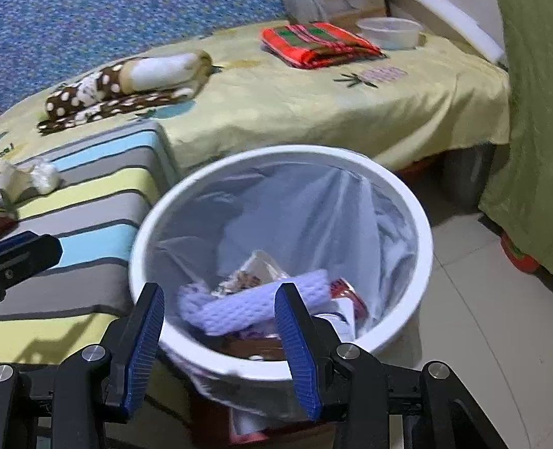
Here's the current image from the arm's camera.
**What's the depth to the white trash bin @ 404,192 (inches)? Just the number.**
10.2

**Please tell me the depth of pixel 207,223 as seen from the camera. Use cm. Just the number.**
33.4

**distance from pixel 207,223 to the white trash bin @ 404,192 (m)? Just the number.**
0.202

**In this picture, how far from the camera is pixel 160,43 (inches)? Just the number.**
47.5

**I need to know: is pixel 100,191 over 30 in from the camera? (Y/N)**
N

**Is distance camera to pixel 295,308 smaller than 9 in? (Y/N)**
Y

